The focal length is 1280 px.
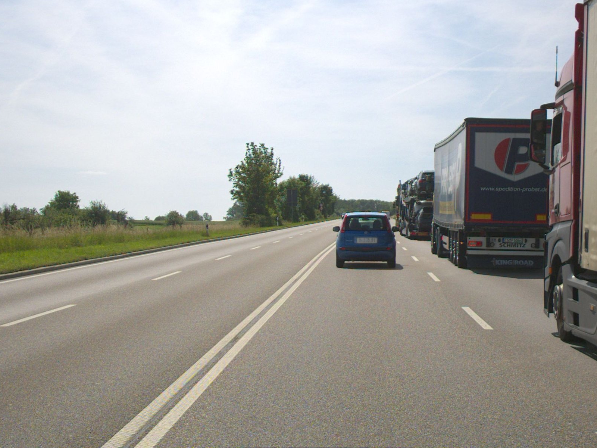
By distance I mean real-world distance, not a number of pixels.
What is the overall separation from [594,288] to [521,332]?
322cm

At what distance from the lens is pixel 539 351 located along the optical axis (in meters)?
14.5

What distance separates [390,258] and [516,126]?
4940 millimetres

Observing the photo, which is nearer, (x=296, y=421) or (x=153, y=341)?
(x=296, y=421)

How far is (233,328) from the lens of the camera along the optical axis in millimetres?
16787

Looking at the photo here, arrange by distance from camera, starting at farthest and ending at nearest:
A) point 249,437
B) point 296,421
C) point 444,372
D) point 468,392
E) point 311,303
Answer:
point 311,303
point 444,372
point 468,392
point 296,421
point 249,437

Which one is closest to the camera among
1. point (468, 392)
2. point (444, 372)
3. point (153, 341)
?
point (468, 392)

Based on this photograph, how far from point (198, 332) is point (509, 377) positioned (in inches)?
213

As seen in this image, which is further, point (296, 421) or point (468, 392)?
point (468, 392)

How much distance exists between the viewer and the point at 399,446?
8.44 meters

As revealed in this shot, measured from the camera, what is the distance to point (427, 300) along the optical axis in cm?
2233

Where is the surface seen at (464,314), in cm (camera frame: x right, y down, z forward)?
(255, 137, 1961)

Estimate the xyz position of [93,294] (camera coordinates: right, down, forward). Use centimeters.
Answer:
(-384, 130, 2400)

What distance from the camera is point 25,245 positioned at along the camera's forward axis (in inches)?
1493

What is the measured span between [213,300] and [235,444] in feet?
44.7

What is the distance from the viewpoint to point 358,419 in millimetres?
9680

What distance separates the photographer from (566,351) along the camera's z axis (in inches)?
563

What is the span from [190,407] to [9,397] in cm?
163

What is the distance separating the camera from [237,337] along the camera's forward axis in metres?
15.7

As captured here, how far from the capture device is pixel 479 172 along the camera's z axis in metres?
32.1

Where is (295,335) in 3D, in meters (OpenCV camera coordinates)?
(-0.04, 1.38, 15.91)

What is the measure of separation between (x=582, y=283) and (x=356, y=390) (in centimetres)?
429

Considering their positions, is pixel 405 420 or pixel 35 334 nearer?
pixel 405 420
